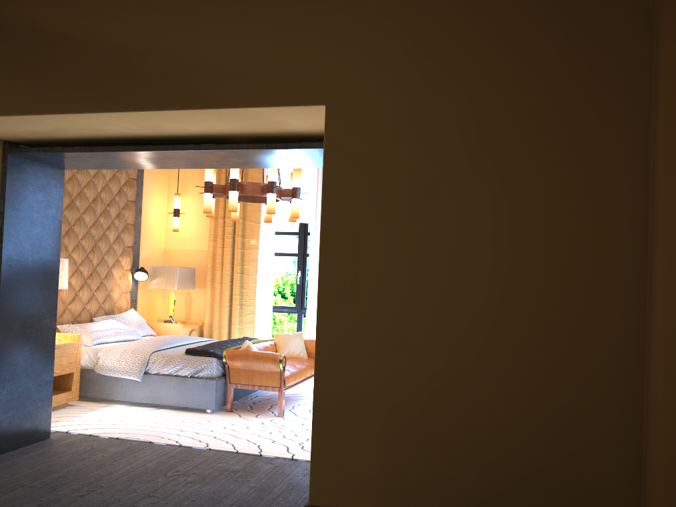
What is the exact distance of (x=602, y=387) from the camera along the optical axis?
103 inches

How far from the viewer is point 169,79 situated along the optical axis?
3237 mm

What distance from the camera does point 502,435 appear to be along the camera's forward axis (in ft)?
8.90

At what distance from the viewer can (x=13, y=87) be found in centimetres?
349

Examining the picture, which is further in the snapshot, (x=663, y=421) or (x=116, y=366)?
(x=116, y=366)

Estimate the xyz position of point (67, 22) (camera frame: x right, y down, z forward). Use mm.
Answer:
(-1549, -1323, 3418)

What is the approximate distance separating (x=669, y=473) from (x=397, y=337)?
1233 mm

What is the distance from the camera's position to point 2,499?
3.31 meters

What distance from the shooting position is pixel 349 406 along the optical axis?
2891 millimetres

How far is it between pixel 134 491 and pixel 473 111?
2899 mm

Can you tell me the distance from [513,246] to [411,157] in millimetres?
648

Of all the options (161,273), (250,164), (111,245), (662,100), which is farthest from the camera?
(161,273)

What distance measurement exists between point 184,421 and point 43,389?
1244mm

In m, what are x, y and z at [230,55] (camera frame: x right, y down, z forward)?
(-0.57, -1.05, 3.16)

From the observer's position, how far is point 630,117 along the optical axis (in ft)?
8.73

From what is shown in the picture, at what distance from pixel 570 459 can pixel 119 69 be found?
3.06 m

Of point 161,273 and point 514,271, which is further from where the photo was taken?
point 161,273

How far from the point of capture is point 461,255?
2804mm

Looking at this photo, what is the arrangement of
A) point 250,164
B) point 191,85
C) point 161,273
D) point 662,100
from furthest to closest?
1. point 161,273
2. point 250,164
3. point 191,85
4. point 662,100

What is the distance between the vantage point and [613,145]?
8.77 ft

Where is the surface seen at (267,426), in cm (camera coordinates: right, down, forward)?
(-63, 153, 520)

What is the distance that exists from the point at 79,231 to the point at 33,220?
231cm

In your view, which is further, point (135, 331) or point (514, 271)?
point (135, 331)
